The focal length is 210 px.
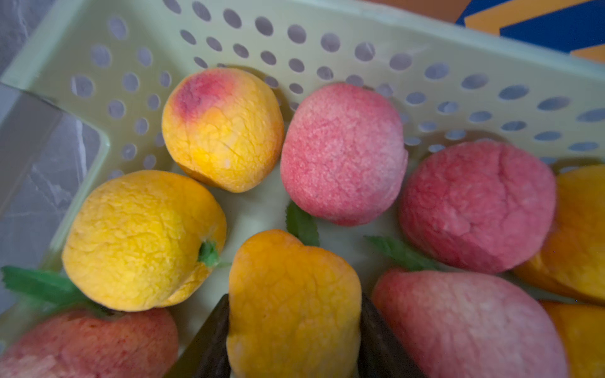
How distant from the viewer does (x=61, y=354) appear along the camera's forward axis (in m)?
0.081

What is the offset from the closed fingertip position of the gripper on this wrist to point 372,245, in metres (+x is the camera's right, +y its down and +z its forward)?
(0.047, -0.015, 0.037)

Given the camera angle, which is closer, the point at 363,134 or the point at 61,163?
the point at 363,134

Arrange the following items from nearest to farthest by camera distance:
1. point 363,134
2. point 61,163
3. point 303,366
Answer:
1. point 303,366
2. point 363,134
3. point 61,163

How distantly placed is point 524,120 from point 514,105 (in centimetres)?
1.2

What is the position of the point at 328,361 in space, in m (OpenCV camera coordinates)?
(0.011, 0.053, 0.068)

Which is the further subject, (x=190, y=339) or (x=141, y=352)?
(x=190, y=339)

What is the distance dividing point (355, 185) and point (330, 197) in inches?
0.47

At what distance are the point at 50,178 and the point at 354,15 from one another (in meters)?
0.218

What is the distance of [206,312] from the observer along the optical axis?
0.422 ft

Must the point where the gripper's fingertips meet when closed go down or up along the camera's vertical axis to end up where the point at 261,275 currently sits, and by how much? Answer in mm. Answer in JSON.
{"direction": "up", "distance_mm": 20}

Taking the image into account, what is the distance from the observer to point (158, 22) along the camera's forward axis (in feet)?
0.356

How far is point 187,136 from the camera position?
0.100 metres

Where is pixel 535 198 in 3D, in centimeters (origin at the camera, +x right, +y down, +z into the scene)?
(9.7, 0.5, 8.6)

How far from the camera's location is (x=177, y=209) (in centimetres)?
9.3

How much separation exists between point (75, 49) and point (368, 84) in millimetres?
127

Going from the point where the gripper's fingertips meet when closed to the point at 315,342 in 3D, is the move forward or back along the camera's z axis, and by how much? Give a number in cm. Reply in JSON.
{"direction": "back", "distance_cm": 2.7}

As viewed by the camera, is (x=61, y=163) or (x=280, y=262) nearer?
(x=280, y=262)

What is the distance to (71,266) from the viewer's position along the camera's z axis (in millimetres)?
83

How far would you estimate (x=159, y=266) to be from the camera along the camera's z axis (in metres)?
0.086

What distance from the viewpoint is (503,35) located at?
174 millimetres

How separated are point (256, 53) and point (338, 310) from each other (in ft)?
0.374

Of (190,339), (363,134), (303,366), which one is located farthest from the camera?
(190,339)

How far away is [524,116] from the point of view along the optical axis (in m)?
0.093

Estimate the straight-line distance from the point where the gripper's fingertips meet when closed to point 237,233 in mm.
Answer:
62

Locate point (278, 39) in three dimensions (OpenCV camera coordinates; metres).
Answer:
(-0.008, -0.062, 0.097)
